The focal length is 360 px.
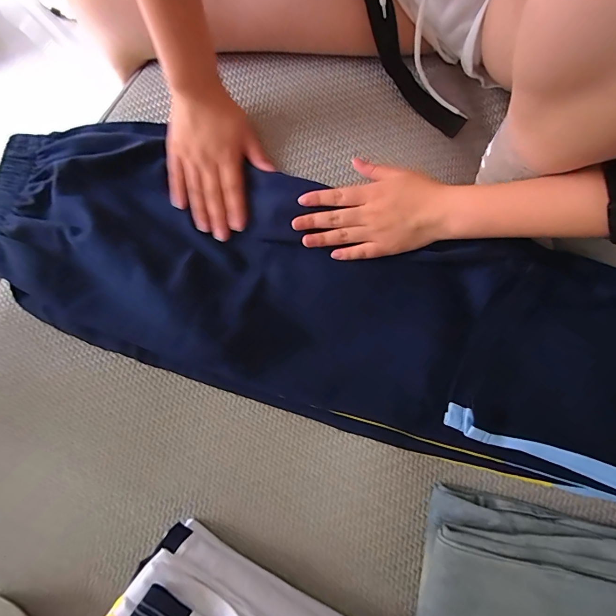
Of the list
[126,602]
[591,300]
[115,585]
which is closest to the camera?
[126,602]

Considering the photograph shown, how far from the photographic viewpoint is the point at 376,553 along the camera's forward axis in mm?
366

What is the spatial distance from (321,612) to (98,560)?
0.230m

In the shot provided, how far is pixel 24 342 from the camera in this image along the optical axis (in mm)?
429

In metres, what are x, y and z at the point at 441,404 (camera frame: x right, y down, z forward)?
(0.135, 0.094, 0.357)

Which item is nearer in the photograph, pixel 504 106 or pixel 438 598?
pixel 438 598

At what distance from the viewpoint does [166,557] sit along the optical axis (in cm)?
33.6

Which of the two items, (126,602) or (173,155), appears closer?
(126,602)

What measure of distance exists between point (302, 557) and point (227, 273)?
11.65 inches

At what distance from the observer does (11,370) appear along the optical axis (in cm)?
43.0

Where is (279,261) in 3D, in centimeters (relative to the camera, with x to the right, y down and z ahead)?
(-2.8, -5.1, 38.8)

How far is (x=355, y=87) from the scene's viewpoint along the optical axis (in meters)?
0.415

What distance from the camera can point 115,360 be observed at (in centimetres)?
41.9

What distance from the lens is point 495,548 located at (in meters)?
0.312

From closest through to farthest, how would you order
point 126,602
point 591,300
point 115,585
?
point 126,602
point 591,300
point 115,585

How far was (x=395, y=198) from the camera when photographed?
1.170 feet

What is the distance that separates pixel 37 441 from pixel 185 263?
24.5 cm

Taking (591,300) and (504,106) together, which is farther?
(504,106)

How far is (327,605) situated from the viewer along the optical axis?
0.390 meters

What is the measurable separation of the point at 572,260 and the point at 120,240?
0.463m

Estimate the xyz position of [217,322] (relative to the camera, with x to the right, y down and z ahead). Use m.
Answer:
(-0.086, 0.012, 0.371)

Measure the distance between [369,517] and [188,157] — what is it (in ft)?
1.353

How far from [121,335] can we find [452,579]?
378 millimetres
